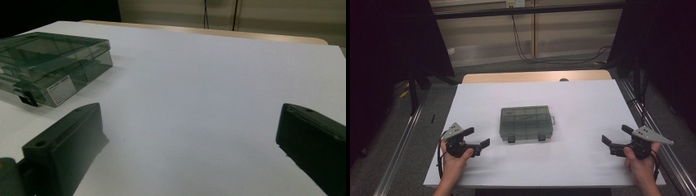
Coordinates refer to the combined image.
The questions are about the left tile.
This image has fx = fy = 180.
How much jaw opening does the white label near 60,93 require, in centimetres? about 3 cm
Where along the depth axis is the white label near 60,93, counting from the camera, in centimetres? about 24 cm
